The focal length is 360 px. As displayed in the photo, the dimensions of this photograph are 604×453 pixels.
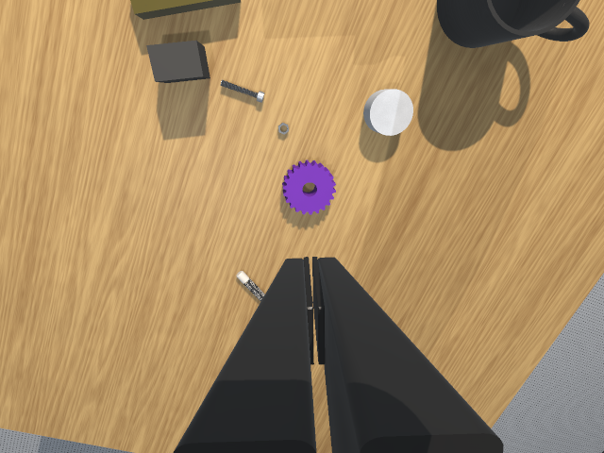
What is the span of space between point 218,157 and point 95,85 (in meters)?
0.121

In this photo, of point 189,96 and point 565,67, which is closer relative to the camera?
point 189,96

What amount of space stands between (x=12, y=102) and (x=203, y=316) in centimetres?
27.3

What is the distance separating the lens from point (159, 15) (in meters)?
0.303

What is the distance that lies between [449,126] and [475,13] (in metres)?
0.108

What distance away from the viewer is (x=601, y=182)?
1.318 ft

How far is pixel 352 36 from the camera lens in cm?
32.7

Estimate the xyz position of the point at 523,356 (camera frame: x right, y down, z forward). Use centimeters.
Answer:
(29.4, 17.2, 47.9)

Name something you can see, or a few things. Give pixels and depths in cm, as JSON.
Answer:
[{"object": "gear", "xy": [315, 194], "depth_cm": 35.7}, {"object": "cap", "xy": [388, 111], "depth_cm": 33.0}, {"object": "nut", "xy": [280, 131], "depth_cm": 34.5}, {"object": "block", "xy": [178, 61], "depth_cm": 28.5}, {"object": "bolt", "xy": [243, 91], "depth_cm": 32.8}]

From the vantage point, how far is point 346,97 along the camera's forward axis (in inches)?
13.58

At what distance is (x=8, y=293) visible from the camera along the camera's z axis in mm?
381

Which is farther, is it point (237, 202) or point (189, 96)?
point (237, 202)

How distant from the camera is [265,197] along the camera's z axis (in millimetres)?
371

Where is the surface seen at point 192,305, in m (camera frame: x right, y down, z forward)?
(-0.124, 0.089, 0.406)

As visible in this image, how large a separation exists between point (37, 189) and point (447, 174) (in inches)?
16.16

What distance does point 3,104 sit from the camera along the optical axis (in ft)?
1.048

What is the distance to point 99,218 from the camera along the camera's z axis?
0.363 meters

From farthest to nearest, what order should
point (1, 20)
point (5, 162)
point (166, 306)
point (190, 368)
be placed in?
1. point (190, 368)
2. point (166, 306)
3. point (5, 162)
4. point (1, 20)
